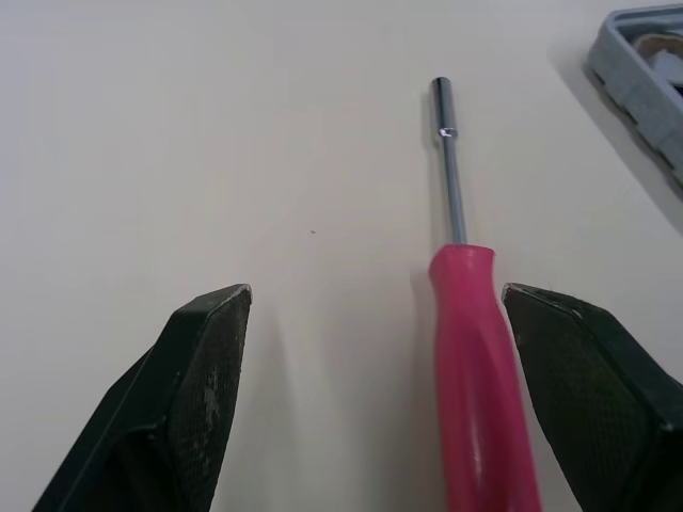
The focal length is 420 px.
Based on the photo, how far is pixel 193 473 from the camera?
0.210ft

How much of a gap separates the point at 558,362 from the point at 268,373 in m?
0.07

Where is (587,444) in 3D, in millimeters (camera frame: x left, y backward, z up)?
(-40, -68, -31)

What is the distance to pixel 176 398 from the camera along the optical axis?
0.06m

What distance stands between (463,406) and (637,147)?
0.14 m

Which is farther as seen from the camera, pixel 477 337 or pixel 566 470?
pixel 477 337

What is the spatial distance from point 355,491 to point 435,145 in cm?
12.1

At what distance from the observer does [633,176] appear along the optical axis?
16.0 cm

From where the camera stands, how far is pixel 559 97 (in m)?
0.18

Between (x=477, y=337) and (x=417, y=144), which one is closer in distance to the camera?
(x=477, y=337)

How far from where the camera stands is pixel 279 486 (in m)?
0.10

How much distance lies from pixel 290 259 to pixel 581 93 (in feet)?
0.49

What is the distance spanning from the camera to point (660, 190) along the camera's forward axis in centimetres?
15.8

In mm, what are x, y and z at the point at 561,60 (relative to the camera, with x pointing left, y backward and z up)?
(-101, -192, 91)

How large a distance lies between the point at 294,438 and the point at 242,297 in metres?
0.04

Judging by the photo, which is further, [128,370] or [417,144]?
[417,144]

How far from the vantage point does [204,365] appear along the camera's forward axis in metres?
0.07

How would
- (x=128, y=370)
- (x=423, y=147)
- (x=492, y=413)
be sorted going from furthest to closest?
1. (x=423, y=147)
2. (x=492, y=413)
3. (x=128, y=370)

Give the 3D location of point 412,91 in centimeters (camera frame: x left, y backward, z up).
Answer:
(-2.9, -17.6, 7.0)

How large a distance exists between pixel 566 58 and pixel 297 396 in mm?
191

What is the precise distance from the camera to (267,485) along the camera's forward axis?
0.10 metres

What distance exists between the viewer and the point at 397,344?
0.12 meters

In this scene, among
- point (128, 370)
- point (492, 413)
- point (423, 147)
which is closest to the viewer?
point (128, 370)
